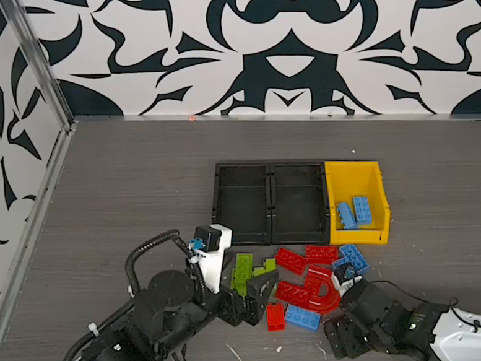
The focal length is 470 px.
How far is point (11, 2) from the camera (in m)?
0.993
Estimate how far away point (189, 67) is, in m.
1.156
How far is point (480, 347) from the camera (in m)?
0.557
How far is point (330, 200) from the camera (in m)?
0.989
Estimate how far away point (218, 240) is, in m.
0.663
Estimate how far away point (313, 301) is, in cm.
91.8
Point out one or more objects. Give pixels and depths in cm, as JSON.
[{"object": "red lego brick", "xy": [286, 259], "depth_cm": 95.7}]
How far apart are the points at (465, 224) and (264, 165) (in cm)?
46.5
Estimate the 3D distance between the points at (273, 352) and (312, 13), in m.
0.724
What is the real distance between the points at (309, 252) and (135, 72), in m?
0.599
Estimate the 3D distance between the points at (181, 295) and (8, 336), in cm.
51.0
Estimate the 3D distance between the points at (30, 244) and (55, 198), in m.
0.133
